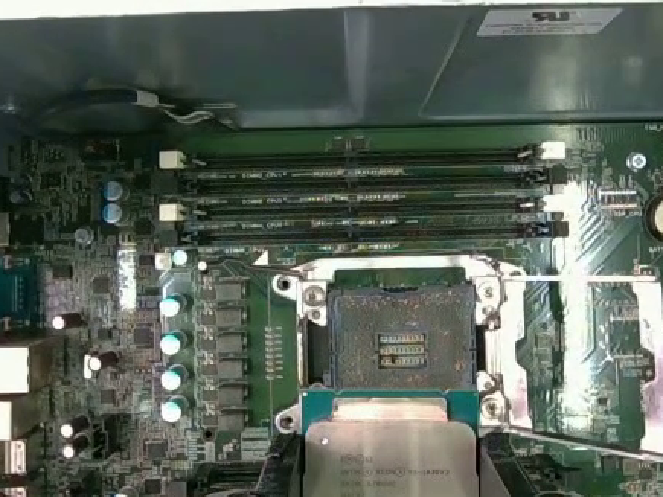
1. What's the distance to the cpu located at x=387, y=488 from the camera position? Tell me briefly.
Looks like 15.2 centimeters.
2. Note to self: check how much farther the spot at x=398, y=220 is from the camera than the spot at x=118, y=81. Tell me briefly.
Around 6.0 centimeters deeper.
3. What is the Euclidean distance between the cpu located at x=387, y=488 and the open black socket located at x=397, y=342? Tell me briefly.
~9.6 centimeters
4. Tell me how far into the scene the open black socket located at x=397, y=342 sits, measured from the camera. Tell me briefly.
The open black socket located at x=397, y=342 sits about 24.5 centimeters away.
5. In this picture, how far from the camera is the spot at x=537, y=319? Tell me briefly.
24.5 centimeters, roughly.
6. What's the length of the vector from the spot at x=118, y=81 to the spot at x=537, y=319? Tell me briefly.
Roughly 18.0 centimeters.
